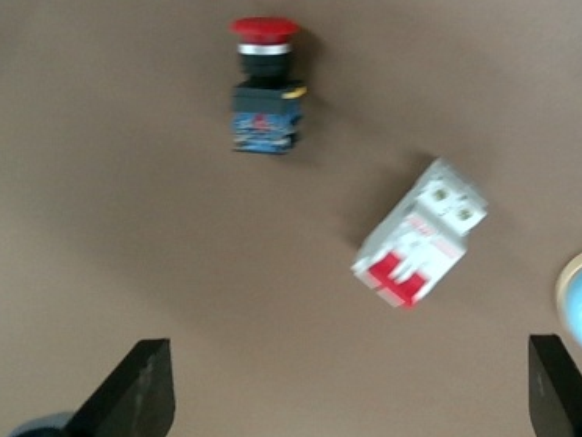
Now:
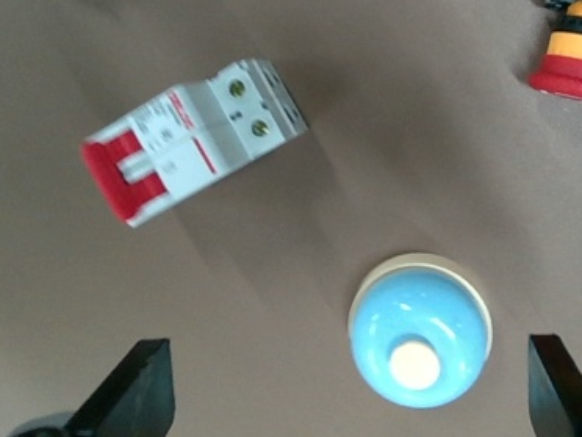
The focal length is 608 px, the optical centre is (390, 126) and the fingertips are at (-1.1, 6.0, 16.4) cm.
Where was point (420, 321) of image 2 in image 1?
out of view
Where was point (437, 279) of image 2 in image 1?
out of view
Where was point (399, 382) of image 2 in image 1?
out of view
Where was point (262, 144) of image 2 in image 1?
[469, 223]
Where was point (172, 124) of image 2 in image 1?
[416, 237]
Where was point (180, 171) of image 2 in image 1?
[431, 264]
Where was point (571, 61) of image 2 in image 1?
out of view
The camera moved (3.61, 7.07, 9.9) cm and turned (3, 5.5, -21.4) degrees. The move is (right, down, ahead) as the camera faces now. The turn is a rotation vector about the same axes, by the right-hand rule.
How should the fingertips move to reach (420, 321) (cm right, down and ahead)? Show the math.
Same point in image 1: out of view, so can't triangulate
Estimated depth: about 24.2 cm
Right of the camera = (x - centre x) * depth / focal length = (420 - 390) * 24.2 / 608 = 1.2 cm
Down from the camera = (y - centre y) * depth / focal length = (321 - 126) * 24.2 / 608 = 7.8 cm
From the fingertips = (right, down, depth) - fingertips = (1.2, 7.8, 24.2) - (-1.1, 6.0, 16.4) = (2.3, 1.8, 7.8) cm
Between the fingers? no
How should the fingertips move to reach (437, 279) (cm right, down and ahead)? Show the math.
Same point in image 1: out of view, so can't triangulate
Estimated depth: about 25.4 cm
Right of the camera = (x - centre x) * depth / focal length = (437 - 390) * 25.4 / 608 = 2.0 cm
Down from the camera = (y - centre y) * depth / focal length = (279 - 126) * 25.4 / 608 = 6.4 cm
From the fingertips = (right, down, depth) - fingertips = (2.0, 6.4, 25.4) - (-1.1, 6.0, 16.4) = (3.1, 0.4, 9.0) cm
Between the fingers? no
